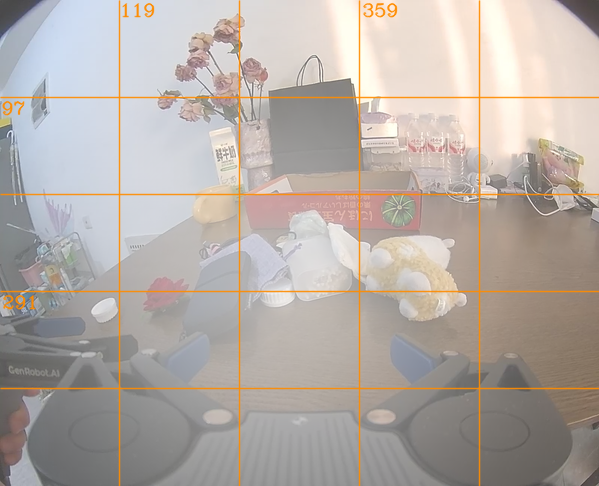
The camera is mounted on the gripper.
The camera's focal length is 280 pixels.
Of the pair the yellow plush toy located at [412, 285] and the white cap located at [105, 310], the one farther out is the white cap.
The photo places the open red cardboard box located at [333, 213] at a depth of 48.2 cm.
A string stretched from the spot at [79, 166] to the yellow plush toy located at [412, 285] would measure 180.5 cm.
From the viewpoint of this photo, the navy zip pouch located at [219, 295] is 27.2 cm away.
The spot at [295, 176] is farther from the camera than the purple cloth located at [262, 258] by 34.9 cm.
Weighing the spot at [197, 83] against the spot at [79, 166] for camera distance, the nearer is the spot at [197, 83].
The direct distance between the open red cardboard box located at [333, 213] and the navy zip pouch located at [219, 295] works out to 28.1 cm.
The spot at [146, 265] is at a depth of 47.0 cm.
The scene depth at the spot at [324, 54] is 67.9 cm.
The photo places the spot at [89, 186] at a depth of 122.3 cm.
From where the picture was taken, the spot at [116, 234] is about 131.4 cm away.
